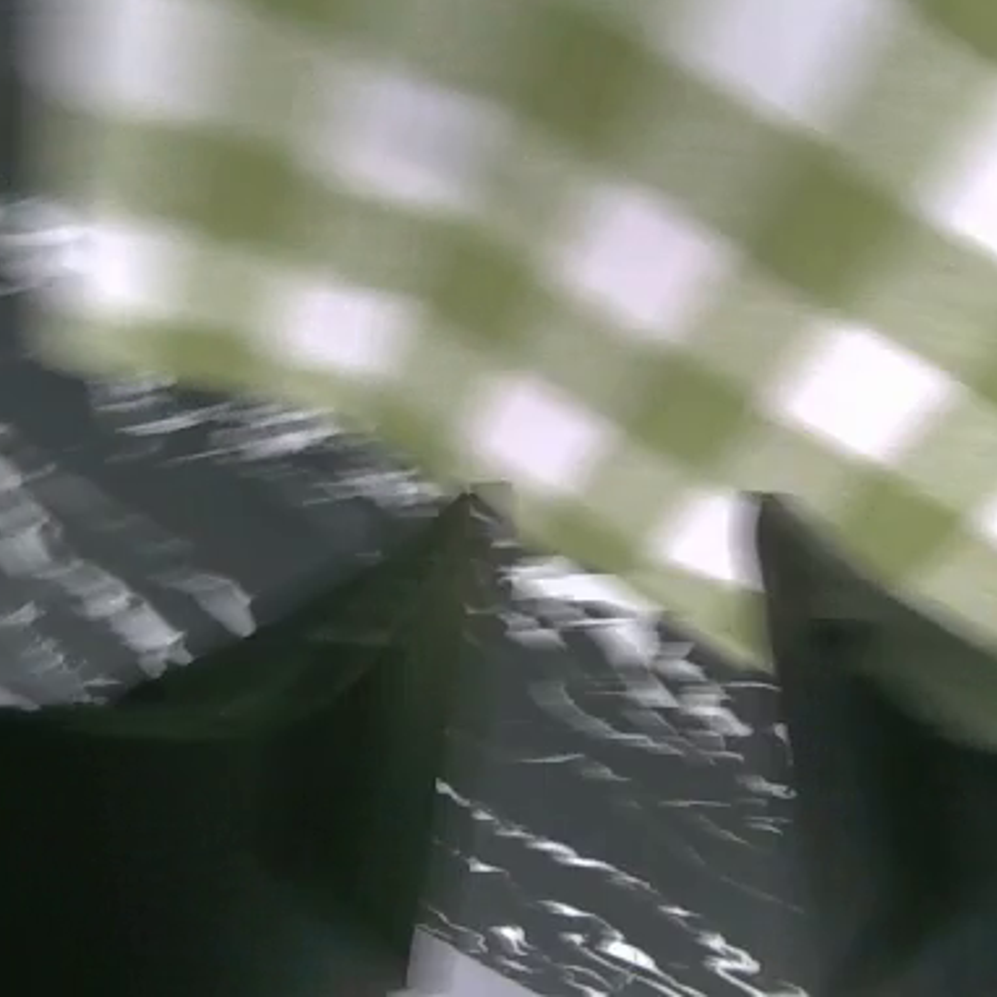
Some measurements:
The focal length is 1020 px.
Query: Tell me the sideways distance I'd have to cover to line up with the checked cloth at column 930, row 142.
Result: 4.8 cm right
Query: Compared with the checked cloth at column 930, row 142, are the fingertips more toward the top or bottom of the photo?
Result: bottom
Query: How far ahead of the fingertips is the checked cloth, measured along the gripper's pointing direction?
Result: 4.8 cm
